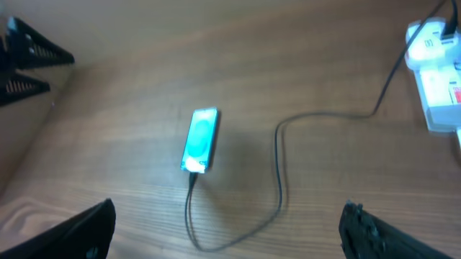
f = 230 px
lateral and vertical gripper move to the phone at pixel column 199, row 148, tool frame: 6.6cm to the left and 18.0cm down
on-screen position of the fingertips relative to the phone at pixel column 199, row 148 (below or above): below
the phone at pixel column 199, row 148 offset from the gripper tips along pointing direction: 37.5cm
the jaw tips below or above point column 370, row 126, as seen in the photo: below
